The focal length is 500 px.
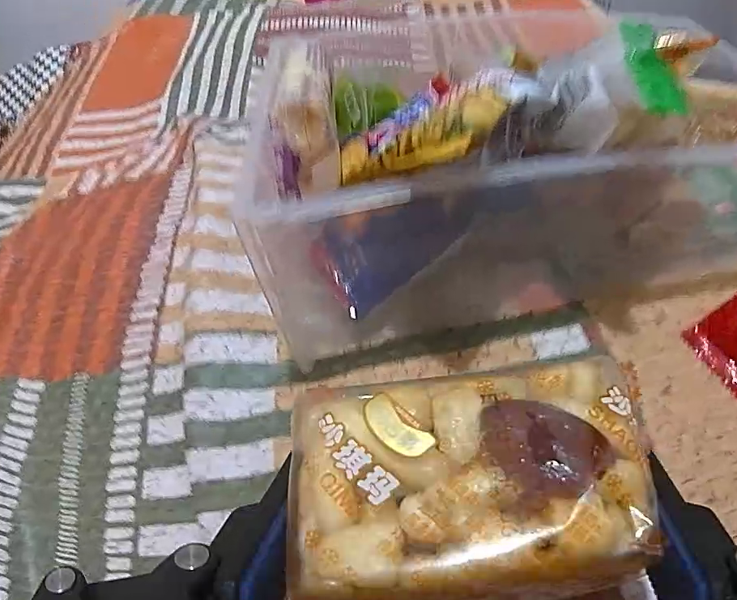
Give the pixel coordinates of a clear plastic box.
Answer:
(555, 226)

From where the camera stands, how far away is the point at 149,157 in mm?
385

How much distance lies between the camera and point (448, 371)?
6.91 inches

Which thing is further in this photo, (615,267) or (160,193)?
(160,193)

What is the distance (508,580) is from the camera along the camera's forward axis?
77 millimetres

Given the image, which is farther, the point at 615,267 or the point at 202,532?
the point at 615,267

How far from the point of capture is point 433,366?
0.178 metres

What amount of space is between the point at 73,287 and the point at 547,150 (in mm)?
258

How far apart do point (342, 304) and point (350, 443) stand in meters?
0.079

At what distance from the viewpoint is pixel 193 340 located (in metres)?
0.202

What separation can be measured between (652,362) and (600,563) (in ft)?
0.367

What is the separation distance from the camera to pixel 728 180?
141 mm

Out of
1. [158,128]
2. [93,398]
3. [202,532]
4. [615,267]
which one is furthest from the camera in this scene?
[158,128]

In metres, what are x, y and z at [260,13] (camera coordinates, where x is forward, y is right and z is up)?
(0.541, -0.152, 0.353)

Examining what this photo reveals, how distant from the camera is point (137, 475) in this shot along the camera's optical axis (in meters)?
0.185

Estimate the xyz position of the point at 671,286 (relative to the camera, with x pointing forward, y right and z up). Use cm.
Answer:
(18.3, 12.8, 0.7)

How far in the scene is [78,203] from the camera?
33.0 centimetres

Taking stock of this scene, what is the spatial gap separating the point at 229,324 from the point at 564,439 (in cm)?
15.5
